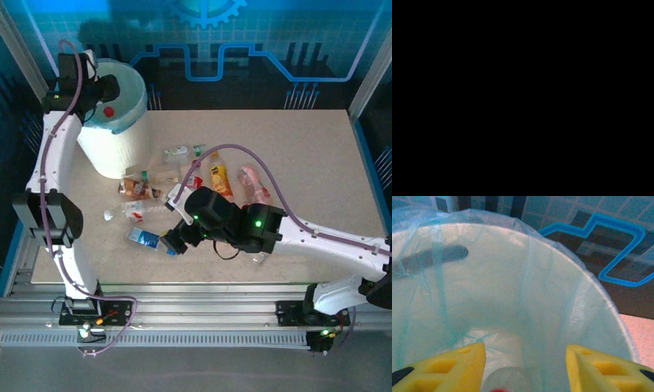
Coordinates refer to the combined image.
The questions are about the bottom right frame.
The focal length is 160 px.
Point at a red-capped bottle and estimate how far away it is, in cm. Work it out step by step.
Pixel: (502, 377)
Edge pixels: (485, 379), (530, 379)
Size in the image = 530 - 485 = 45 px
Real size ≈ 9.2 cm
Depth = focal length * real size / size in the image = 160 * 9.2 / 45 = 32.7 cm
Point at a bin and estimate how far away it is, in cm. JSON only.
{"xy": [555, 298], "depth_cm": 21.3}
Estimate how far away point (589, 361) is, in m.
0.068
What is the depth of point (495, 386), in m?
0.323
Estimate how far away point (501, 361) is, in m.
0.338
